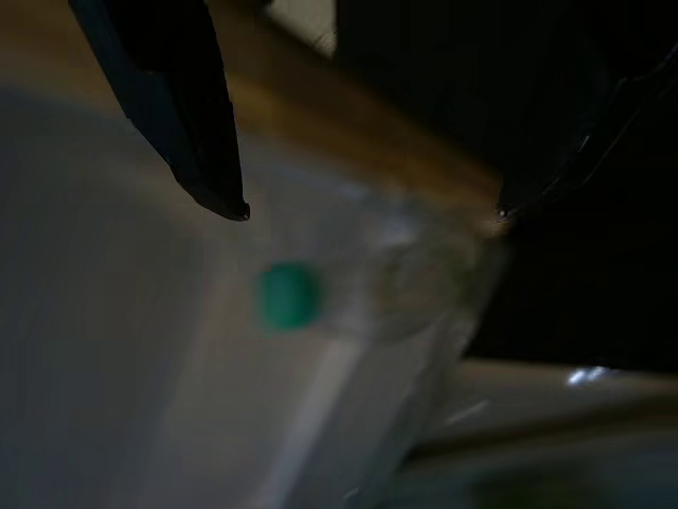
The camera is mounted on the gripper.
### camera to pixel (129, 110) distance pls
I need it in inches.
3

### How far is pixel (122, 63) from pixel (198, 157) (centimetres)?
2

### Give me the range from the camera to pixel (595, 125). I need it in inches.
3

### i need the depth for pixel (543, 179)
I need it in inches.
3

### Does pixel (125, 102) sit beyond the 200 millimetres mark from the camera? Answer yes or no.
no

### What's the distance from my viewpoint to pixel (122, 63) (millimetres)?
65

